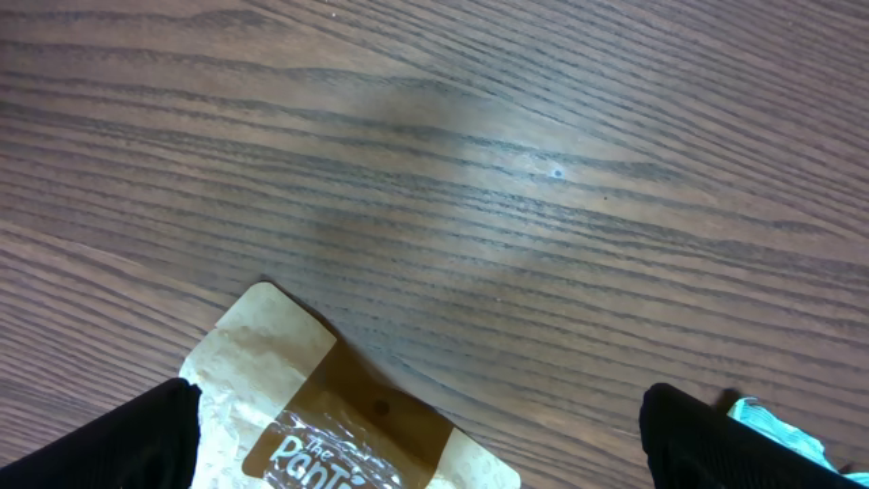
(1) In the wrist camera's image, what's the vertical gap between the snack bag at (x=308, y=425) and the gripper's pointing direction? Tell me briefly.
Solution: The snack bag is 72mm down.
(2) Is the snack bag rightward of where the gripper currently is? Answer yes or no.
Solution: no
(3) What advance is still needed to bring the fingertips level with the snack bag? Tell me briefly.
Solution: About 60mm along the axis.
